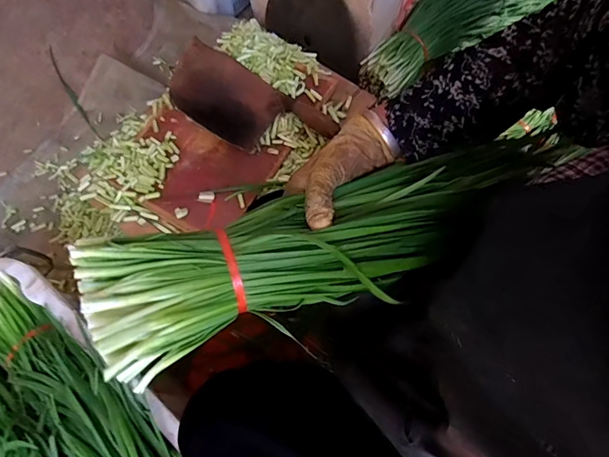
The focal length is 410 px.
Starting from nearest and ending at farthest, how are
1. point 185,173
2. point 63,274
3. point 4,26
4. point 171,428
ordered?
1. point 171,428
2. point 185,173
3. point 63,274
4. point 4,26

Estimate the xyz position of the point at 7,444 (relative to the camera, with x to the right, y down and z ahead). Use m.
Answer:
(-0.344, 0.251, 0.476)

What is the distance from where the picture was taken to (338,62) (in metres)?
0.995

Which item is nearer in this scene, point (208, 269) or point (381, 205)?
point (208, 269)

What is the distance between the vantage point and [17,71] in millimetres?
1164

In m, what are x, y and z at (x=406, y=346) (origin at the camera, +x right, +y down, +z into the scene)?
(0.110, 0.127, 0.443)

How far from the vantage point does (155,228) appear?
687 mm

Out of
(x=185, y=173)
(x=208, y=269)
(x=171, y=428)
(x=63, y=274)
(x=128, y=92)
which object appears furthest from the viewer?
(x=128, y=92)

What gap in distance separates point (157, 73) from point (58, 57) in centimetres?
30.3

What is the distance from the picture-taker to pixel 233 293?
1.092 ft

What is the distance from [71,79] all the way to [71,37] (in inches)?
6.12

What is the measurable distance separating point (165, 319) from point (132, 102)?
94.9 cm

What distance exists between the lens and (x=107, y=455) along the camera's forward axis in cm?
47.1

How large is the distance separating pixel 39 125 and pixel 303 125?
0.824 metres

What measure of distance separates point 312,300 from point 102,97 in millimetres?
1020

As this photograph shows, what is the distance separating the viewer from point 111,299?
30.4 cm

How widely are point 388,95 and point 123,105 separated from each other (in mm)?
698

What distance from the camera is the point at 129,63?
3.784ft

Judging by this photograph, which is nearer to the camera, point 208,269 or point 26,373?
point 208,269

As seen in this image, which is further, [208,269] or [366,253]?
[366,253]

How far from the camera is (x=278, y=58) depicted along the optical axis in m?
0.758

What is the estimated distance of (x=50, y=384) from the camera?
20.43 inches

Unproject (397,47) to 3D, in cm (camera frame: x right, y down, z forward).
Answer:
(20.7, -40.3, 91.2)
